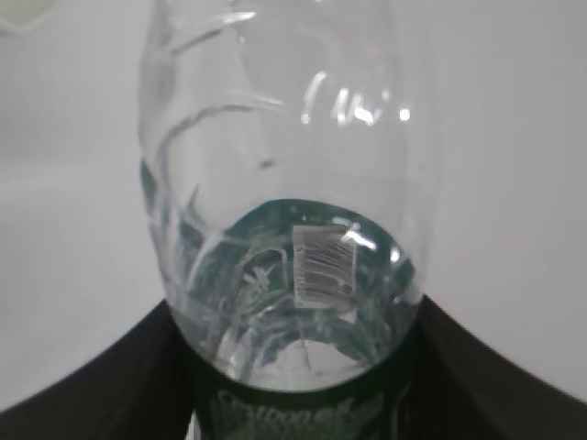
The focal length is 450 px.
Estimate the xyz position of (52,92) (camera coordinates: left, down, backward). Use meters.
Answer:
(0.143, -0.065, -0.267)

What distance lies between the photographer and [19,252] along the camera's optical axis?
0.239 metres

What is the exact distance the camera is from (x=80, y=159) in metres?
0.287

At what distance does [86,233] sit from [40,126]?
0.235ft

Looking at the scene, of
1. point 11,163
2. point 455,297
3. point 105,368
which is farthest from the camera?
point 455,297

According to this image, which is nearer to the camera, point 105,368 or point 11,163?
point 105,368

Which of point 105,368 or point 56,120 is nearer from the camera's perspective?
point 105,368

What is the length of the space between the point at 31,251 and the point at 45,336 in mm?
49

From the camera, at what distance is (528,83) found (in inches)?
12.94

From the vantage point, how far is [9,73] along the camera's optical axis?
0.238 metres

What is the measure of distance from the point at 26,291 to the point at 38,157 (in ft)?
0.244

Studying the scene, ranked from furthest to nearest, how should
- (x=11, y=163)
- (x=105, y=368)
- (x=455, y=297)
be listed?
(x=455, y=297) > (x=11, y=163) > (x=105, y=368)

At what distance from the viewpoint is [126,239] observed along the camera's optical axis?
1.077ft

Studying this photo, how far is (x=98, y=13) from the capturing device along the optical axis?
311 mm

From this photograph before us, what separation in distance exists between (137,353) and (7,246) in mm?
191

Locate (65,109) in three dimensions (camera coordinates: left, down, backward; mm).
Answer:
(140, -57, -276)

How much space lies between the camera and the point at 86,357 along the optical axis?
0.283 meters

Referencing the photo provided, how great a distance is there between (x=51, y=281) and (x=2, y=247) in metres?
0.039

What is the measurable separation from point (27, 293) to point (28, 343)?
0.026m

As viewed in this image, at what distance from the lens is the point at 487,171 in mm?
327

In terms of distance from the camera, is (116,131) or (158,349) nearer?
(158,349)

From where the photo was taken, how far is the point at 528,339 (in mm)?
326

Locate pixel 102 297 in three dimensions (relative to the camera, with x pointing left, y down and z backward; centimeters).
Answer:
(12.8, 6.3, -30.1)
